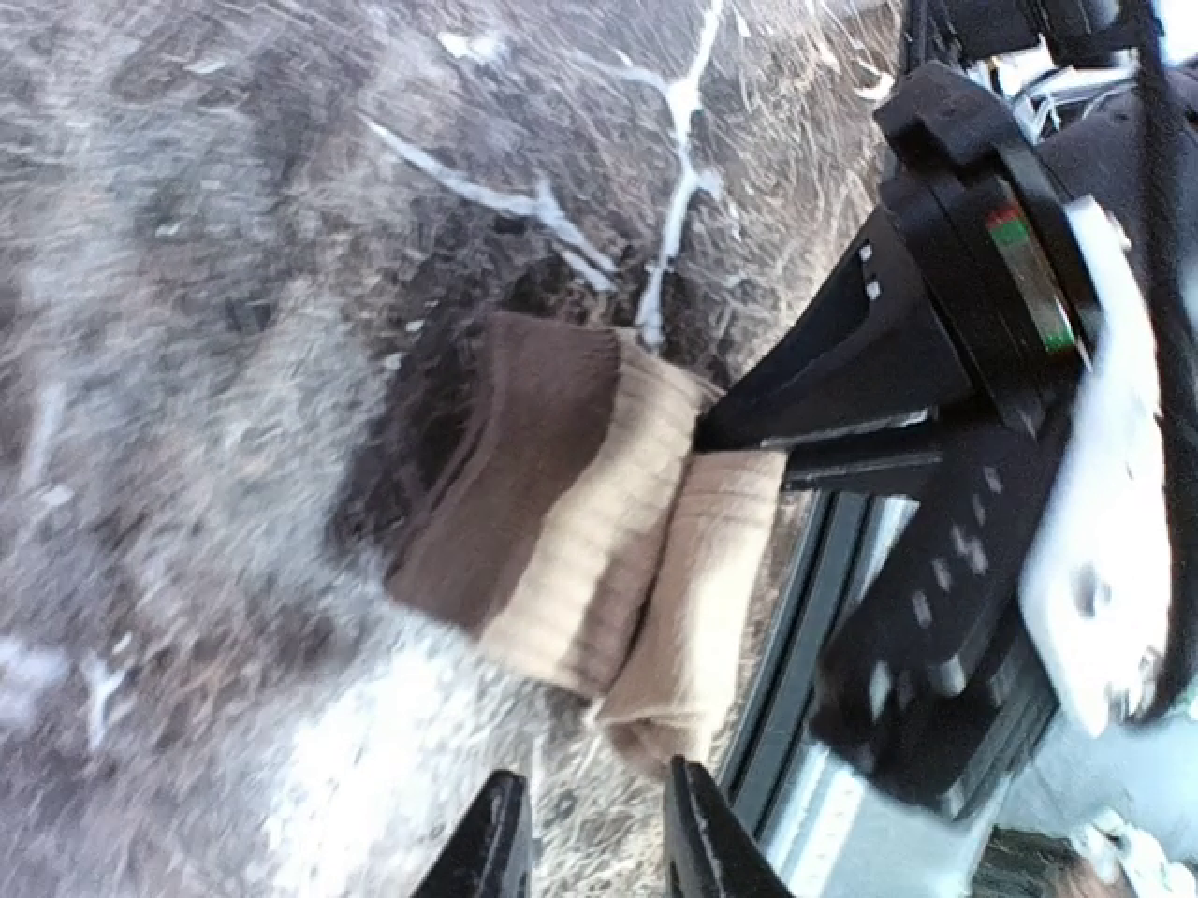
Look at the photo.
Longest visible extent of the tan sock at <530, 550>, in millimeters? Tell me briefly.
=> Measured along its longest side, the tan sock at <530, 550> is about 74 millimeters.
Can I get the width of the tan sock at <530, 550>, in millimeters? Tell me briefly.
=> The physical width of the tan sock at <530, 550> comes out to 52 millimeters.
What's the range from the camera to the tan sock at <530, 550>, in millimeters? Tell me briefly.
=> Looking through the camera, the tan sock at <530, 550> is about 131 millimeters away.
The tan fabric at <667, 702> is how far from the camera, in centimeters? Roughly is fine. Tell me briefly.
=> From where the picture was taken, the tan fabric at <667, 702> is about 13 centimeters away.
